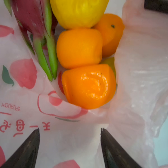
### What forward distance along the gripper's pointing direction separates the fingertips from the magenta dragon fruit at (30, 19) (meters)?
~0.092 meters

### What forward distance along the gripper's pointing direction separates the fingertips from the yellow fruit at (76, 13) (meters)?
~0.061 meters

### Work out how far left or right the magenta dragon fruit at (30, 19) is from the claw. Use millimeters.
Left by 56 millimeters

